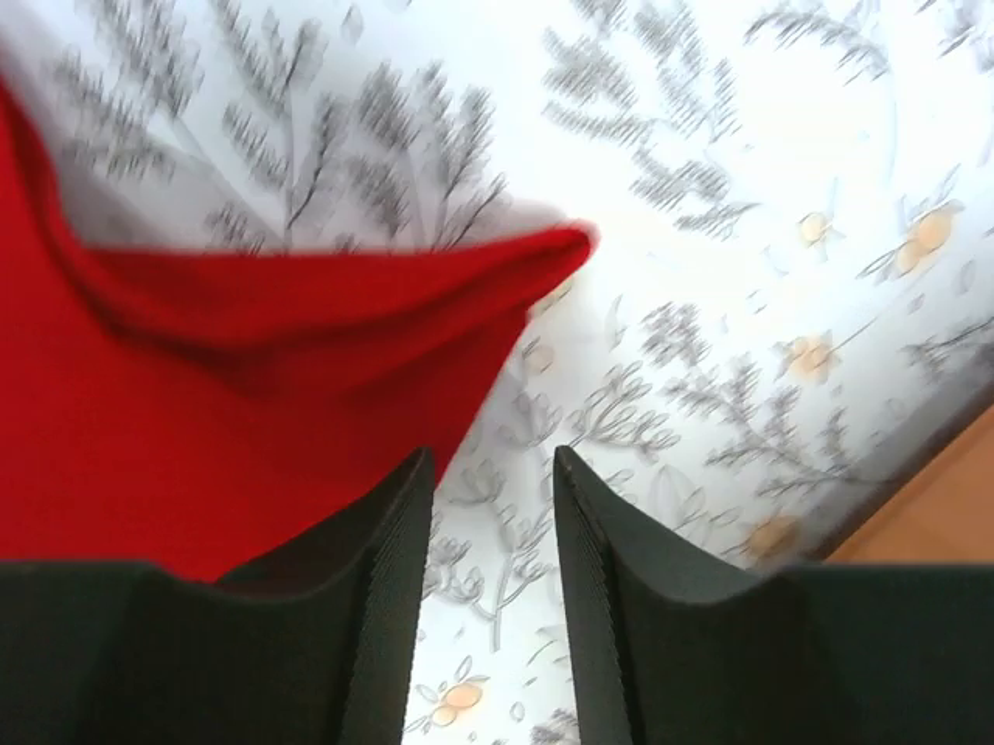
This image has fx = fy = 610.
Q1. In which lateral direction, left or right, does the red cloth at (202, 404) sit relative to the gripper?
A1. left

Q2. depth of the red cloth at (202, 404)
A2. 13.3 centimetres

